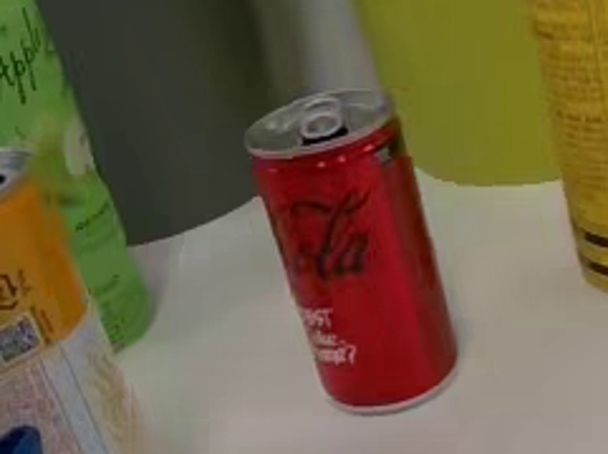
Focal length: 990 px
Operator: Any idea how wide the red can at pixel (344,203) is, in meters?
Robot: Around 0.049 m, I'd say.
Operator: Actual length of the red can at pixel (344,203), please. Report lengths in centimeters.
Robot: Best guess, 11.4 cm.
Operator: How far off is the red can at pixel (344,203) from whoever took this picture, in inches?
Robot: That's 12.5 in.
